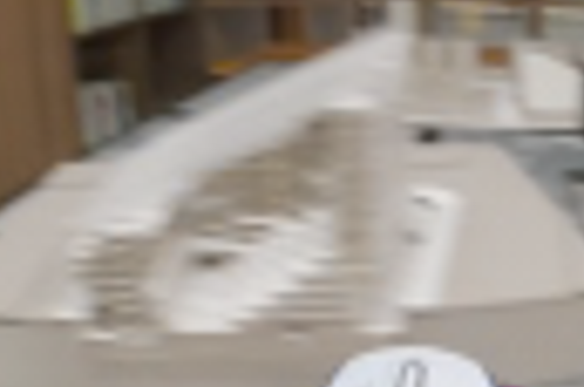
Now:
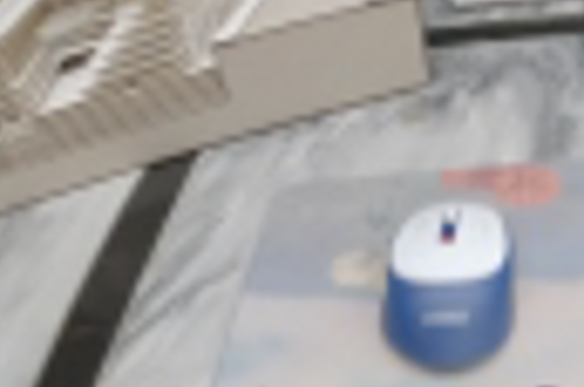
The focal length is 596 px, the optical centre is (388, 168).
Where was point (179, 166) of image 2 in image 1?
out of view
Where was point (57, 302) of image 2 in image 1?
out of view
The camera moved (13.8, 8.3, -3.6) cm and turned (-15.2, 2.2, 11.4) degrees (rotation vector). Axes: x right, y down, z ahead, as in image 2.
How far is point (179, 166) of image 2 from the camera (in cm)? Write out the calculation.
In image 1: out of view, so can't triangulate
Depth by eye ≈ 46.9 cm
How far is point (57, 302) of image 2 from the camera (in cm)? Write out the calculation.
In image 1: out of view, so can't triangulate
Depth by eye ≈ 35.8 cm
